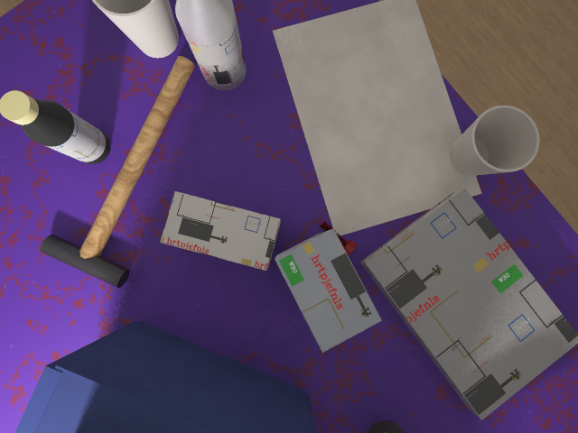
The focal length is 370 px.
### what's the real distance the box at 220,231 to the cup at 496,142
Use cm.
approx. 38.2 cm

### What distance is the cup at 496,142 from the camera at in cm?
approx. 49.1 cm

### i need the depth for the book at 470,302
Use cm.
approx. 46.4 cm

